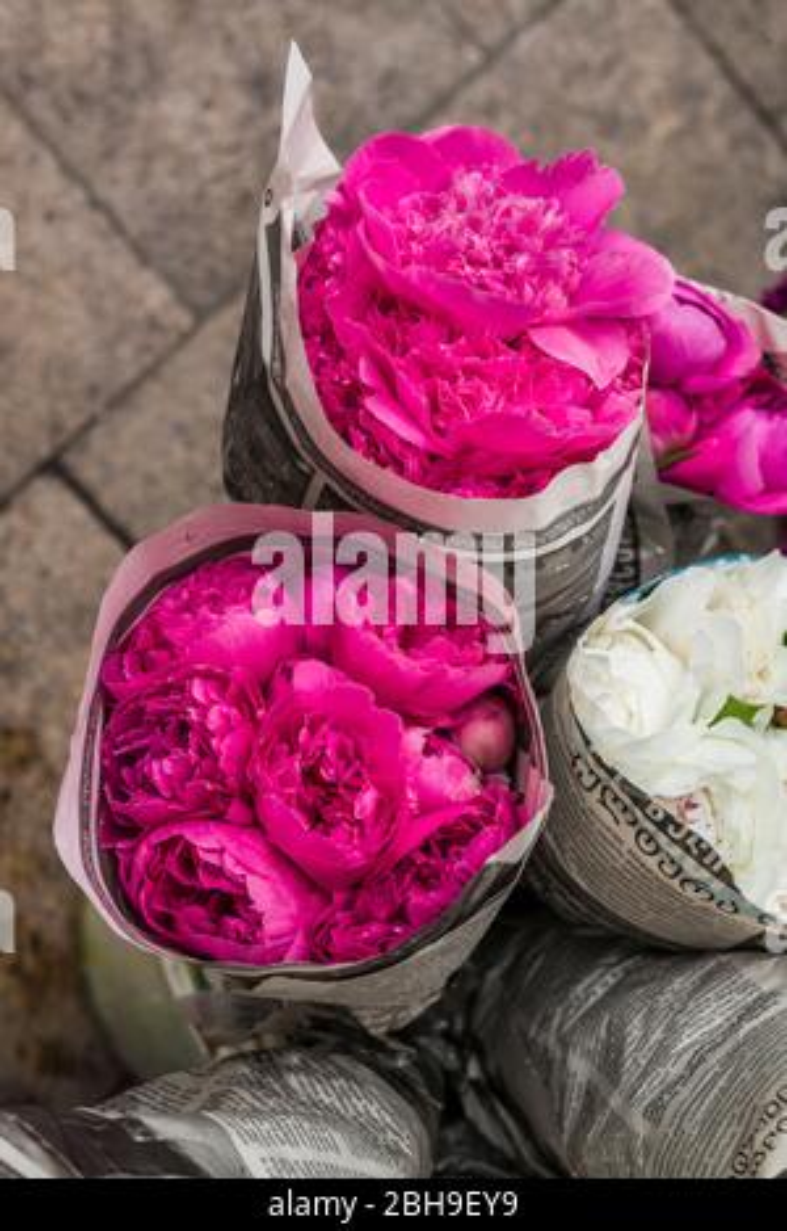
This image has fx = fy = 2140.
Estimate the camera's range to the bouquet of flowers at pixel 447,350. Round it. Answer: Its depth is about 104cm.
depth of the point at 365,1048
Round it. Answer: Roughly 128cm.
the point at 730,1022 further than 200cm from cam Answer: No.
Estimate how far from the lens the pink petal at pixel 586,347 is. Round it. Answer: I'd say 107cm.
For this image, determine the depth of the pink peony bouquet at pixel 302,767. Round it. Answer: I'd estimate 103cm.
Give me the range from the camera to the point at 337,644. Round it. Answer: Close to 107cm.
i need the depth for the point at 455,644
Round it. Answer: Close to 107cm.
